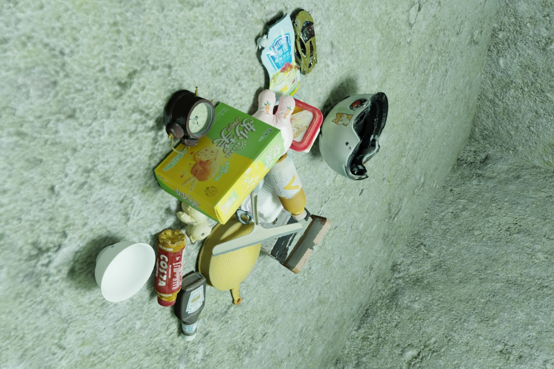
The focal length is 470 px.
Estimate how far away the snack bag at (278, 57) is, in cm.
105.7
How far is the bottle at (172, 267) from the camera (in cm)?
100.2
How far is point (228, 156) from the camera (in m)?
0.88
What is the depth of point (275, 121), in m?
1.05
